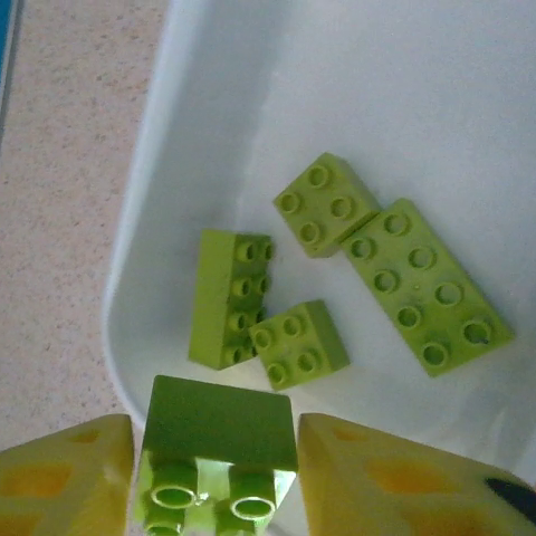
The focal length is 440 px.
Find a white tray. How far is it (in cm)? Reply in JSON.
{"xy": [436, 95], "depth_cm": 16.5}
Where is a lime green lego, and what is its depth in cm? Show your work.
Pixel: (443, 317)
Edge pixels: (371, 222), (473, 357)
Size in pixels = √((473 − 371)² + (357 − 222)²) = 169 px
Physical size ≈ 6.1 cm
Depth = focal length × physical size / size in pixels = 440 × 6.1 / 169 = 15.9 cm
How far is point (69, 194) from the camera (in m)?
0.326
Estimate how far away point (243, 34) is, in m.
0.191
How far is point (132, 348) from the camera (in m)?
0.207
